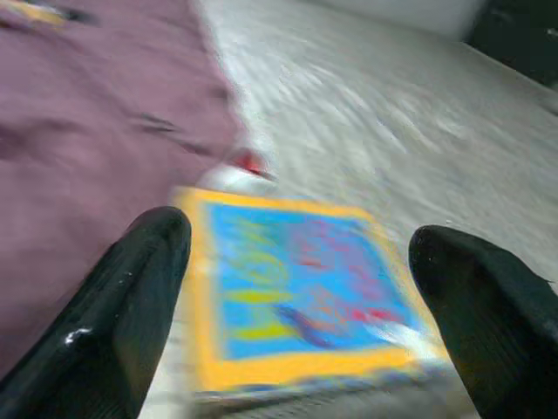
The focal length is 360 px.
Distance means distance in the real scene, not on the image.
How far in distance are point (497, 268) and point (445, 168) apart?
46.1 centimetres

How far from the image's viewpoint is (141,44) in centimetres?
46.1

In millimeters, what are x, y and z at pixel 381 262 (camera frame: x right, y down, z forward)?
(81, 45, 283)

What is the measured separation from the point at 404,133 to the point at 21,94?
1.571ft

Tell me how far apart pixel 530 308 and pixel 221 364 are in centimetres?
15.3

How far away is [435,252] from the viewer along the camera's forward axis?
0.090 metres

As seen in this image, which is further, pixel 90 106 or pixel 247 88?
pixel 247 88

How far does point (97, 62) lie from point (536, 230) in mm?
548

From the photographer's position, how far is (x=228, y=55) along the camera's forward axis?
1.910 ft

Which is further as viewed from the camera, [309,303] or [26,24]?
[26,24]

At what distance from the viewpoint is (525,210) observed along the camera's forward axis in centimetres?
45.6

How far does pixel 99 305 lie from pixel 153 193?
0.612 ft

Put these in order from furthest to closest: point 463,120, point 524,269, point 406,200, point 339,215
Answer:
point 463,120
point 406,200
point 339,215
point 524,269

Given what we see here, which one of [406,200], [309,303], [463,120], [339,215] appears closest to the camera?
[309,303]

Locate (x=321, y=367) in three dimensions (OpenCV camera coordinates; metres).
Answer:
(0.022, 0.088, 0.192)

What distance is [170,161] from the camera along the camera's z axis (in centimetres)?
26.9

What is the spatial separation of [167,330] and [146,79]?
0.371 meters

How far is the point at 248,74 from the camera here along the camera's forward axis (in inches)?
21.69

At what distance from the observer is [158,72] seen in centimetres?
41.2

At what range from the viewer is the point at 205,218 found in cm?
25.0

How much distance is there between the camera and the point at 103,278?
0.064m

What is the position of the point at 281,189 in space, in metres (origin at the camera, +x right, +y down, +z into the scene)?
(0.001, -0.015, 0.322)

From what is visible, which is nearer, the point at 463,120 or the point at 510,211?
the point at 510,211
